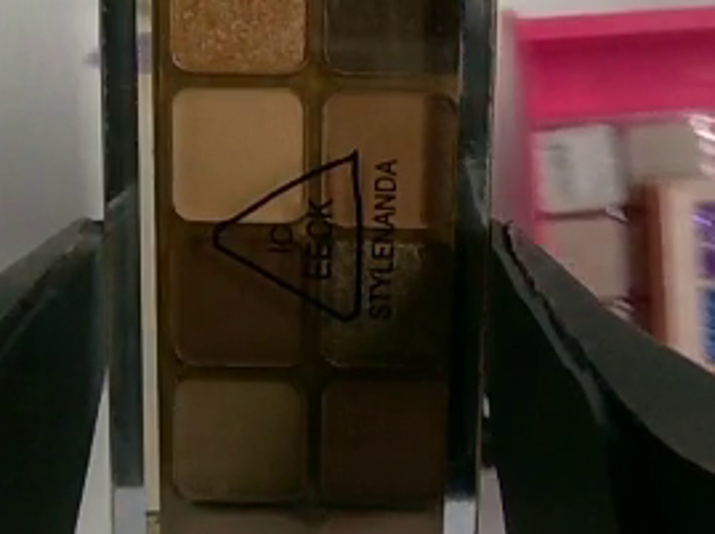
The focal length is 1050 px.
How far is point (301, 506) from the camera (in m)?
0.14
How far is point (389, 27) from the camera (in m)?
0.13
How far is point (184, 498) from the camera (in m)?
0.14
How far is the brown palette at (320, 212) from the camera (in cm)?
13.5
